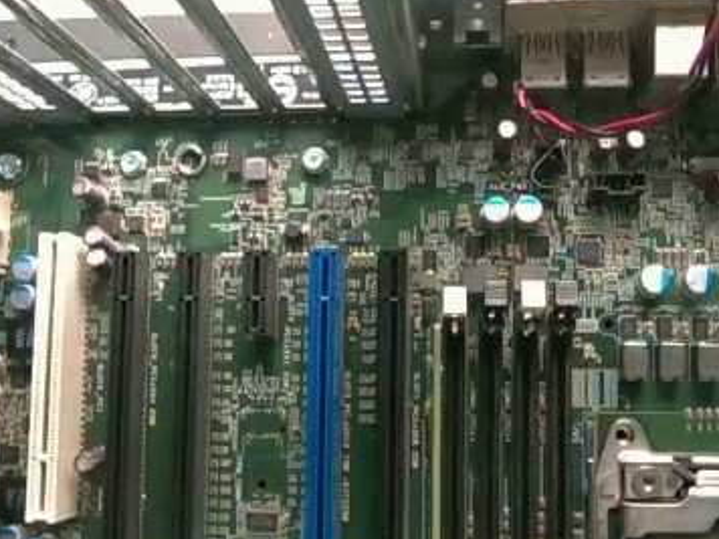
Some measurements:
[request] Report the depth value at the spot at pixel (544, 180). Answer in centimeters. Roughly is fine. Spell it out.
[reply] Twenty-four centimetres.
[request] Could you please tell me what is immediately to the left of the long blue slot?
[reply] A short black slot
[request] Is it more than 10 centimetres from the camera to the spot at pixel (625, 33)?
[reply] Yes.
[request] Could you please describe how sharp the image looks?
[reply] Slightly soft and grainy
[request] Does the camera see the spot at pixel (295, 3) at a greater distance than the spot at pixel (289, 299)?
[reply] No.
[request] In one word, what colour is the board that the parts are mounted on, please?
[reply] Green
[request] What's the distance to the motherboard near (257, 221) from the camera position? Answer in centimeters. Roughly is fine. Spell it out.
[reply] Twenty-five centimetres.
